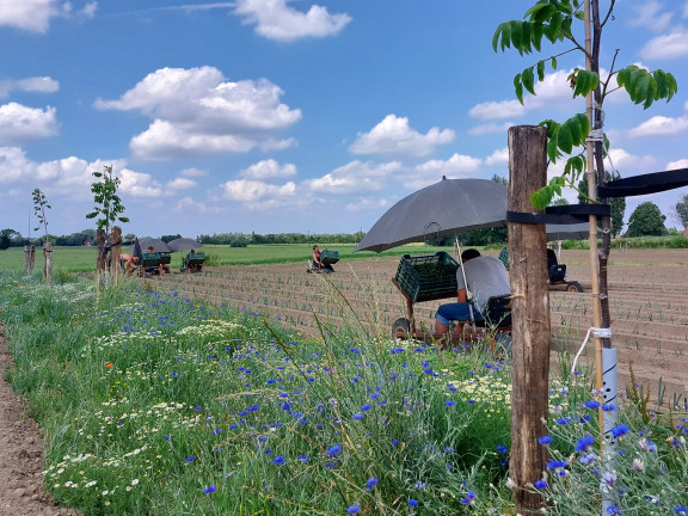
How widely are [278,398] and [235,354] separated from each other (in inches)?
104

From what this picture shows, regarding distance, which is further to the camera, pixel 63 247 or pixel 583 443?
pixel 63 247

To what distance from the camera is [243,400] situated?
16.4ft

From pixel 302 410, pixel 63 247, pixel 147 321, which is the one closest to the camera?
pixel 302 410

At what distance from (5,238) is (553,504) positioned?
78.7 m

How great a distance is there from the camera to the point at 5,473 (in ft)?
14.6

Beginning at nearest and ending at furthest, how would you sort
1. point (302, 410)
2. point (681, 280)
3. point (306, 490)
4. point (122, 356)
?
point (306, 490) → point (302, 410) → point (122, 356) → point (681, 280)

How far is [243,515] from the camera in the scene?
3.10 metres

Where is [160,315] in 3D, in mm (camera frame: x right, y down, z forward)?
(-2592, 822, 8791)

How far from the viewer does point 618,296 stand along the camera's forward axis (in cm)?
1398

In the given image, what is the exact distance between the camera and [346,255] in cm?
4818

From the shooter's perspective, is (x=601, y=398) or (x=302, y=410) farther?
(x=302, y=410)

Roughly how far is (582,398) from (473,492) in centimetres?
141

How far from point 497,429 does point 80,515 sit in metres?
2.63

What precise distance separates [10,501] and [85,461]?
0.49 m

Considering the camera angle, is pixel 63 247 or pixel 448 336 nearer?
pixel 448 336

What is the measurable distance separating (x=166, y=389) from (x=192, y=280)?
65.7 ft

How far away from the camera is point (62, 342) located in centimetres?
820

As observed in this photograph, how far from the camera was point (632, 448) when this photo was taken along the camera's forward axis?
2.29 m

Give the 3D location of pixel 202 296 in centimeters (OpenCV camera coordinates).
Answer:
(-355, 98, 1558)

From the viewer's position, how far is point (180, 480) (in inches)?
153

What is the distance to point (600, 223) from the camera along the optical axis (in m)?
2.66

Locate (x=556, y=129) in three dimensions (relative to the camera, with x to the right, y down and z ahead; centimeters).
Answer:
(86, -52, 247)
